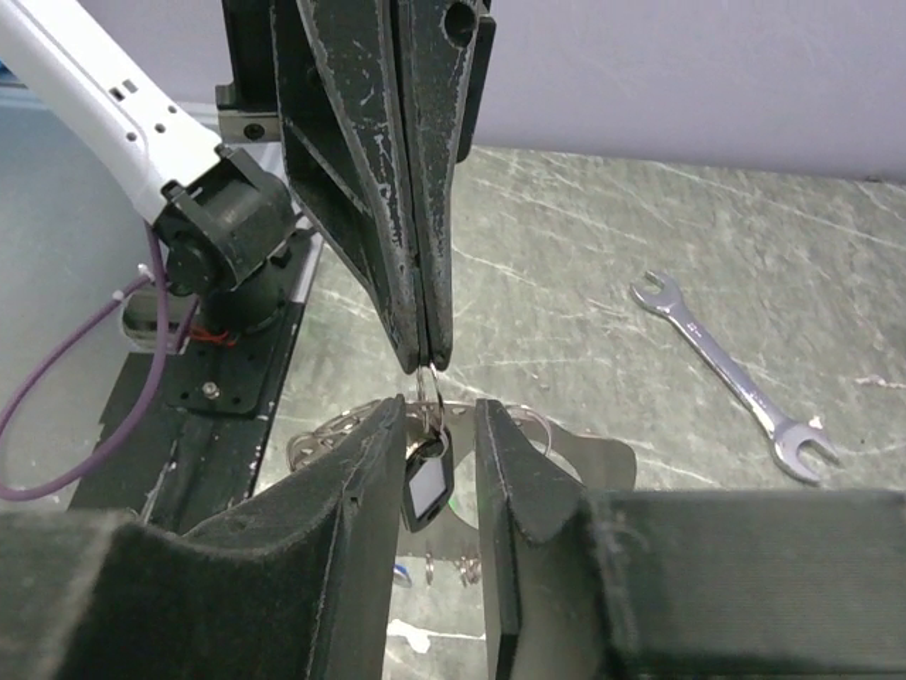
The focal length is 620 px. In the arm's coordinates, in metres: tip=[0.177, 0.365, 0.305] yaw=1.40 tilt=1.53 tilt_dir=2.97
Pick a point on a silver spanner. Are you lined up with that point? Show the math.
Silver spanner: pixel (790, 432)
Spot straight below the gripper: (426, 654)
Gap right in the picture ≈ 0.281 m
Gap up in the picture ≈ 0.160 m
Picture right, in the arm's axes = (cos(yaw), sin(yaw)) = (cos(1.40), sin(1.40)) = (0.170, 0.985)
Picture up, in the arm's axes = (-sin(yaw), cos(yaw)) = (-0.985, 0.170)
Move = gap right × picture right + gap up × picture up = 0.281 × (0.170, 0.985) + 0.160 × (-0.985, 0.170) = (-0.110, 0.304) m
New position = tip + move = (0.177, 0.365) + (-0.110, 0.304) = (0.067, 0.669) m
Length of the move = √((-0.110)² + 0.304²) = 0.323 m
Lined up (within 0.02 m)? 0.323 ≥ 0.02, so no
